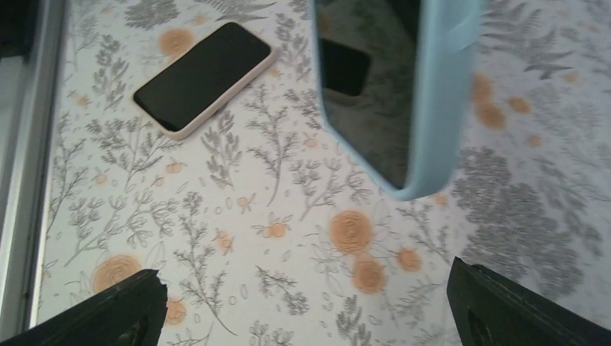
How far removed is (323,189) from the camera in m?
0.294

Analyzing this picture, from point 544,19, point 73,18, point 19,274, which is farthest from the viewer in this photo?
point 544,19

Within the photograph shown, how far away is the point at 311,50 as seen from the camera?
1.176ft

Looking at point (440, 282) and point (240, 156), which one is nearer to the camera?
point (440, 282)

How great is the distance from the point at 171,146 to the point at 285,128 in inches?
4.50

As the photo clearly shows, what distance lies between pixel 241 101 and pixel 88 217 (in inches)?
7.10

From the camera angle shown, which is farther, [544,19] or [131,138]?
[544,19]

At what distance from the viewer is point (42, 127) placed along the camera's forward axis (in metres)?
0.308

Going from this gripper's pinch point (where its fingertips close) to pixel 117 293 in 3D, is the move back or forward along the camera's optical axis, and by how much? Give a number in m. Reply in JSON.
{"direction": "back", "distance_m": 0.020}

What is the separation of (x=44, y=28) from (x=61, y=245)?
26.2cm

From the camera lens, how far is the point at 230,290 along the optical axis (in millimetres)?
257

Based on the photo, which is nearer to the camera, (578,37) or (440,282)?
(440,282)

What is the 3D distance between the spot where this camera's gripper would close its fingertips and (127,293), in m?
0.051

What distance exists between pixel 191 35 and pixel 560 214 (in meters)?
0.433

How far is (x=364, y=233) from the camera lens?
0.280 meters

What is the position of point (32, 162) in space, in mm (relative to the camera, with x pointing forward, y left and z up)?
(294, 264, 13)

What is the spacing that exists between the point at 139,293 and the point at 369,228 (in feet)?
0.733

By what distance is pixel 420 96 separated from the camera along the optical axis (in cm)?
6.3

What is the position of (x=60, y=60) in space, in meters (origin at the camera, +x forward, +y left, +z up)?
(0.341, 0.274, 0.128)

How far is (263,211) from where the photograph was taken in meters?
0.284

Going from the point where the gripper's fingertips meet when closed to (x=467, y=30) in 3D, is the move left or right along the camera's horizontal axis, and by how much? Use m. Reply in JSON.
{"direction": "right", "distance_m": 0.028}

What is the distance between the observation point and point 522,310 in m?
0.068

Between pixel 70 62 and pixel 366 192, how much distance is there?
13.89 inches

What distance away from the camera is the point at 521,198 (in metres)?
0.298

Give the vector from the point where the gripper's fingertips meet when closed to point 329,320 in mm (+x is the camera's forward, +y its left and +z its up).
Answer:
(156, -17, -84)

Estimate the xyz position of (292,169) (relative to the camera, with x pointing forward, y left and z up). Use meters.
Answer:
(0.301, 0.014, 0.006)

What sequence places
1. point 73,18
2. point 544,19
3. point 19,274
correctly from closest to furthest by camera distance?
point 19,274 < point 73,18 < point 544,19
